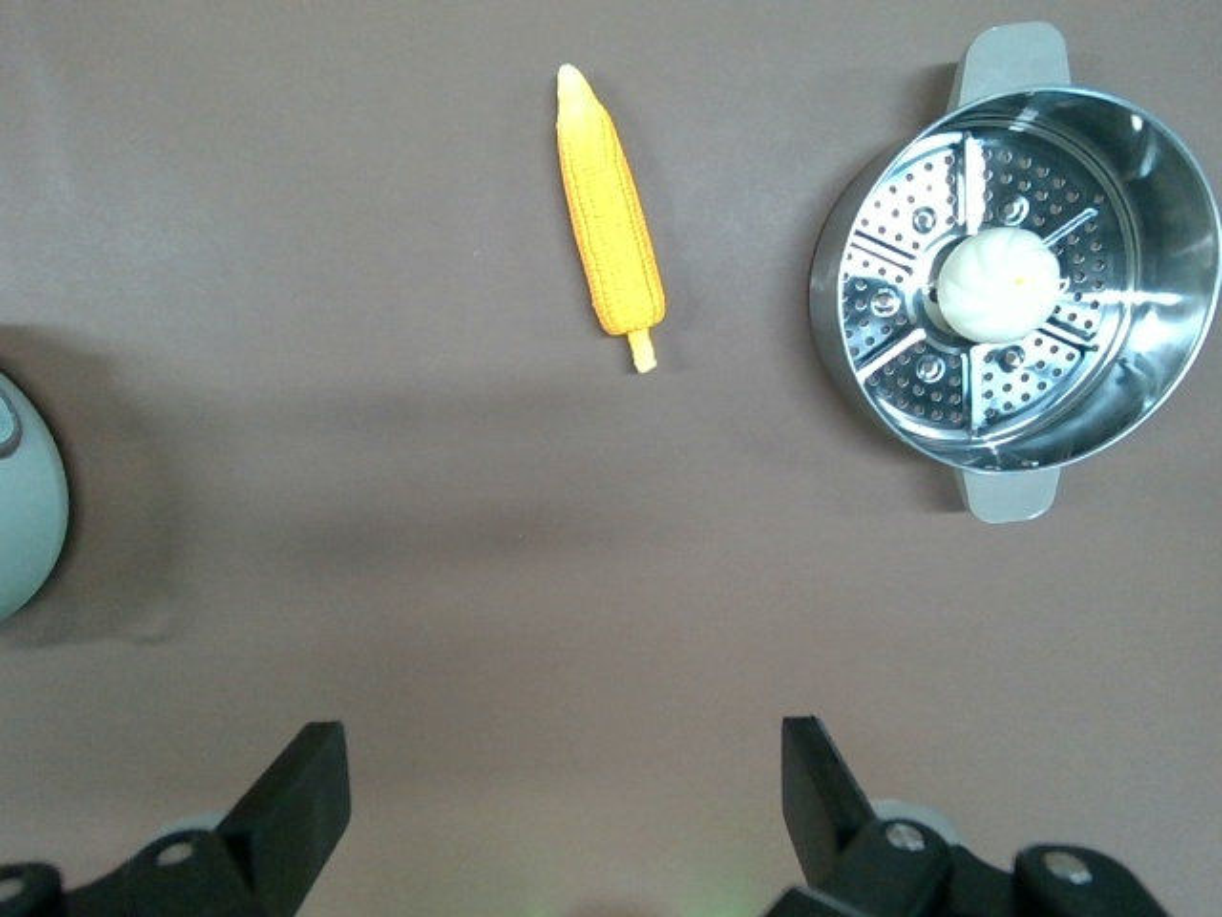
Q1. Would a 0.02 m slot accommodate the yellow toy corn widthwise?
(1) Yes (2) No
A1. (2)

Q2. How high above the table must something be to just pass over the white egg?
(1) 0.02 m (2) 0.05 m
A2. (2)

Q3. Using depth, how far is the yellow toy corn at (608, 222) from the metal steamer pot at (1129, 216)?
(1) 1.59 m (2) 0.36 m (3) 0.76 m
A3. (2)

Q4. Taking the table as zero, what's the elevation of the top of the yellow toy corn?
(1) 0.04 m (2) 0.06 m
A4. (1)

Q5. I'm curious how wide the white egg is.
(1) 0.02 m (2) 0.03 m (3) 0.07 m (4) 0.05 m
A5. (3)

